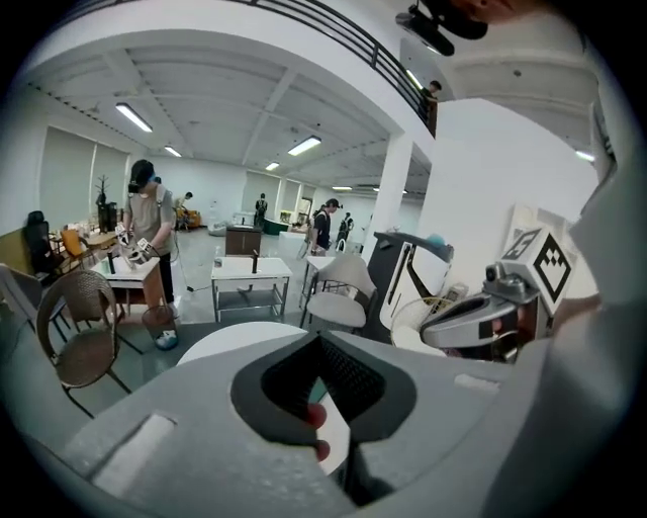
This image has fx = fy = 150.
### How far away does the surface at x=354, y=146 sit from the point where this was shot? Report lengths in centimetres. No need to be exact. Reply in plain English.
The surface at x=354, y=146 lies at roughly 278 centimetres from the camera.

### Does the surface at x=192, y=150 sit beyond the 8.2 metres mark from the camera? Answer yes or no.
no

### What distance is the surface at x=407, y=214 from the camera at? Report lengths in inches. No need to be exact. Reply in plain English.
The surface at x=407, y=214 appears at a camera distance of 179 inches.

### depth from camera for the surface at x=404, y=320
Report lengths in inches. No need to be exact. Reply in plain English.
Measured from the camera, the surface at x=404, y=320 is 42 inches away.

